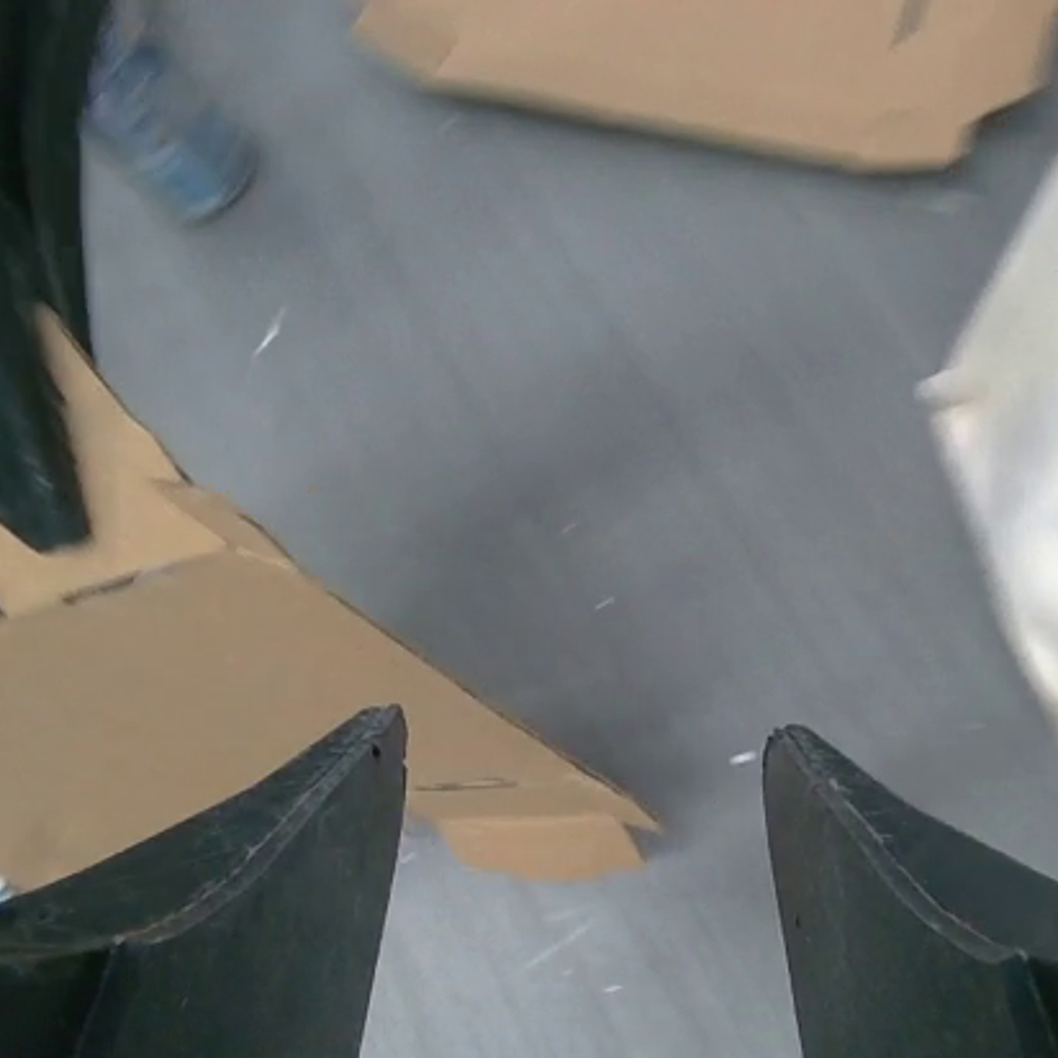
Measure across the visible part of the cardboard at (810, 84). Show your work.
Real span: about 26.0 cm
Endpoints: (424, 84), (1041, 84)
Span in pixels = 1041 - 424 = 617 px
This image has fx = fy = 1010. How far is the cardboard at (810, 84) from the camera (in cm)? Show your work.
Depth = focal length * real span / span in pixels = 1010 * 26.0 / 617 = 42.6 cm
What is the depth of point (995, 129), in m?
0.413
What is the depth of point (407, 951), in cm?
38.4
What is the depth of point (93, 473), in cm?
19.7
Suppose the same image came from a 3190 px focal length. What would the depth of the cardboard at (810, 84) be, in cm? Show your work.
Depth = focal length * real span / span in pixels = 3190 * 26.0 / 617 = 134.4 cm
